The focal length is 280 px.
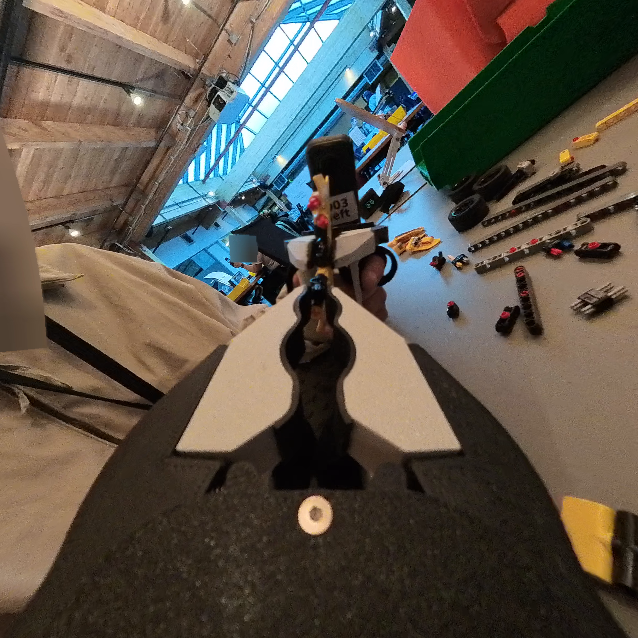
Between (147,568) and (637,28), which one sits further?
(637,28)

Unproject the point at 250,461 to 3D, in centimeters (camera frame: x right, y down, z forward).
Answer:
(-1.6, 3.3, 6.5)

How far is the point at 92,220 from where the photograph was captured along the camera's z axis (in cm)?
485.8

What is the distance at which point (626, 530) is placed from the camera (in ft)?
0.323

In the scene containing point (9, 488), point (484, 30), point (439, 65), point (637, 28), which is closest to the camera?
point (9, 488)

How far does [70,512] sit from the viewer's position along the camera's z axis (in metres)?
0.204

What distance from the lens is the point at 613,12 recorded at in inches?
13.07

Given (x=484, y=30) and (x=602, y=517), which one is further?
(x=484, y=30)

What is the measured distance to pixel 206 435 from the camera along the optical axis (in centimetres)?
6.7

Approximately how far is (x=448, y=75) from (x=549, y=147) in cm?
44.3

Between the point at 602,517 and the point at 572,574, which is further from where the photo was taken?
the point at 602,517

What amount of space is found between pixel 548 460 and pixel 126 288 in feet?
1.313

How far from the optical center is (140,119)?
13.828ft

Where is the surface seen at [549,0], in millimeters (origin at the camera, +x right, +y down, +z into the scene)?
(391, -540, 479)

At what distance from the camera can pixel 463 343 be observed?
0.229 meters

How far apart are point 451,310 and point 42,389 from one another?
14.32 inches

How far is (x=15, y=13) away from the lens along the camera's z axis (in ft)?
6.290

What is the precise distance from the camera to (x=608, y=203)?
8.22 inches

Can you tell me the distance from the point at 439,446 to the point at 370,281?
0.192 meters

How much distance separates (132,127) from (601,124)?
558.1 cm

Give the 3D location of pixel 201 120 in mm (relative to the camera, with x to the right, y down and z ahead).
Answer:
(-1822, -3104, 4462)

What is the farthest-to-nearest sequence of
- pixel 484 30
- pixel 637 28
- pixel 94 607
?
pixel 484 30 > pixel 637 28 > pixel 94 607

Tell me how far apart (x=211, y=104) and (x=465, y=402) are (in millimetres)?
5279
